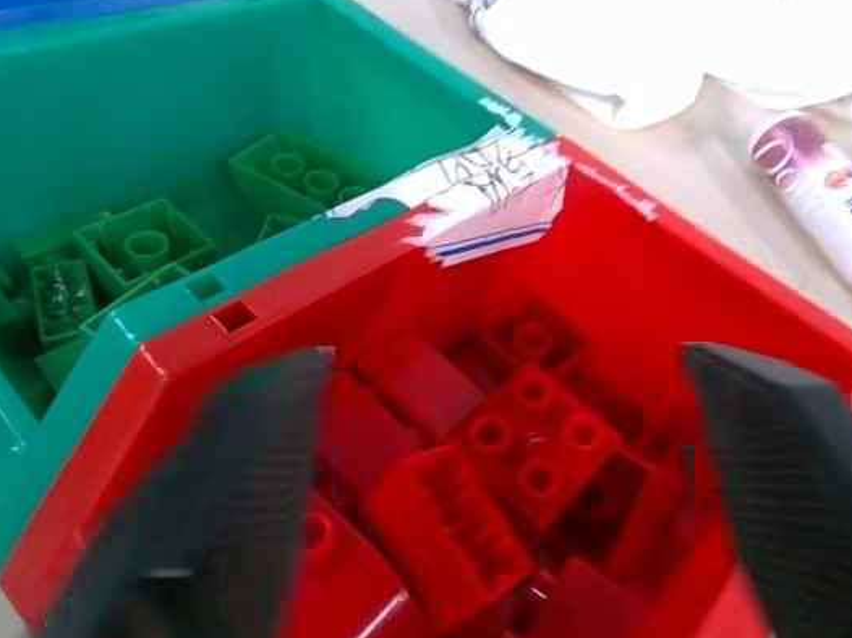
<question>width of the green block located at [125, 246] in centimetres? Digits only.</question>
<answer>3.4</answer>
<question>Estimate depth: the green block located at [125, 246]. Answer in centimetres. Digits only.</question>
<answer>20.6</answer>
